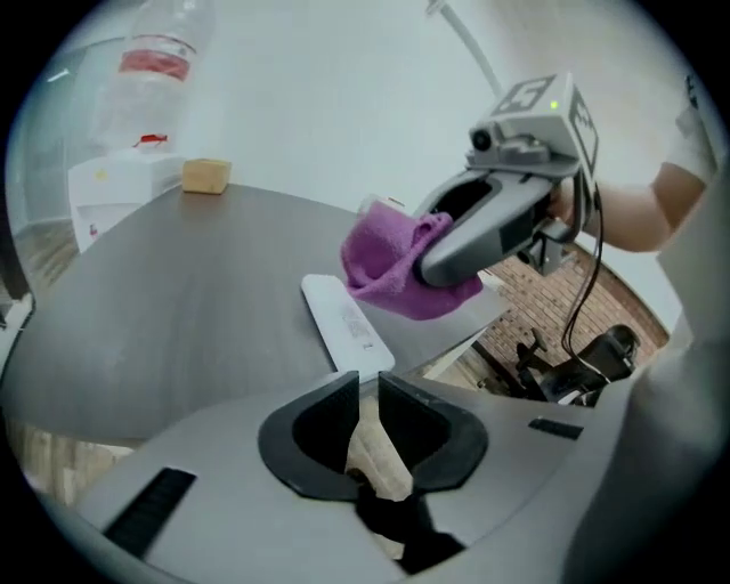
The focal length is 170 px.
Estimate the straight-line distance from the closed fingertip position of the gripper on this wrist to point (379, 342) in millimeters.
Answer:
41

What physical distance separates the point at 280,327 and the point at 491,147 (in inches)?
8.86

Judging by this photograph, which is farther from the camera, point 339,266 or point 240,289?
point 339,266

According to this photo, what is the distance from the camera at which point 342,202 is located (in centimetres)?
79.1

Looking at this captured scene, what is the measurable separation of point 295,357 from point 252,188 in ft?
2.289

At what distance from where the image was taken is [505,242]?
0.076 metres

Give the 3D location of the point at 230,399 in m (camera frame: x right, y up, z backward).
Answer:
(-0.082, -0.066, -0.076)

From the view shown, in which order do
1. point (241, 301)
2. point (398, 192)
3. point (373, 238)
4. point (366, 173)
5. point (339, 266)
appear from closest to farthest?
point (373, 238), point (241, 301), point (339, 266), point (366, 173), point (398, 192)

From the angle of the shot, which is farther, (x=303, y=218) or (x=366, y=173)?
(x=366, y=173)

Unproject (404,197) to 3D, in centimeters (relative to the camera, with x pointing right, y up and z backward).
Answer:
(21.9, 54.7, -94.6)

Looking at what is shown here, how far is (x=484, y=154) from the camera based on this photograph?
4.01 inches

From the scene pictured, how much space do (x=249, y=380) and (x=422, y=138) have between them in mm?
1163

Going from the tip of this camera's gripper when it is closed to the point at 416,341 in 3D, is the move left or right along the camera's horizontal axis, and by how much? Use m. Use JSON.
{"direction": "right", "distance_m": 0.050}

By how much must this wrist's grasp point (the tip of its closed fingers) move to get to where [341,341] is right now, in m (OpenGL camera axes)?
(-0.029, 0.010, -0.027)

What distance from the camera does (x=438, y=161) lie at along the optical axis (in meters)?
0.883

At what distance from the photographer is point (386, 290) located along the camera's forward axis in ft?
0.329

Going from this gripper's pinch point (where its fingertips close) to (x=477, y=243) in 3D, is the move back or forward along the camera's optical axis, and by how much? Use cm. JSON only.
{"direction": "back", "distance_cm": 3.2}

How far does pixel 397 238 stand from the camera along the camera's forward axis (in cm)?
9.3

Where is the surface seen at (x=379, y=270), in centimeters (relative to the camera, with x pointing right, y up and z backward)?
(0.7, 1.1, -10.4)

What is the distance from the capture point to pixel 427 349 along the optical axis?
18.9 cm

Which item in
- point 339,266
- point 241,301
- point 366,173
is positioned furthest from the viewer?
point 366,173

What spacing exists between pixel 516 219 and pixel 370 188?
888 millimetres

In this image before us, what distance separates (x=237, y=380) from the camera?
0.284 feet

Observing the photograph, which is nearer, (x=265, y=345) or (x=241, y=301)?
(x=265, y=345)

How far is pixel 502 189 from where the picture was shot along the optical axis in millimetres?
81

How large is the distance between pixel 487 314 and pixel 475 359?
4.772 ft

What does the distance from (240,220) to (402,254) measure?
12.95 inches
